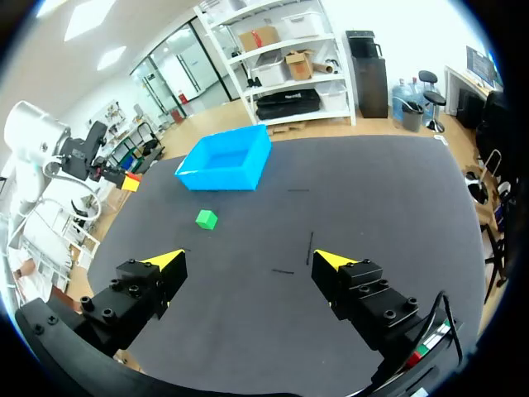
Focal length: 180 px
Edge to edge, the green cube spans 1.8 inches.
The actual distance between the green cube at column 205, row 218 and the blue box at column 219, row 179 is close to 3.8 inches.
Seen from the camera, the blue box lies at a depth of 15.5 inches.
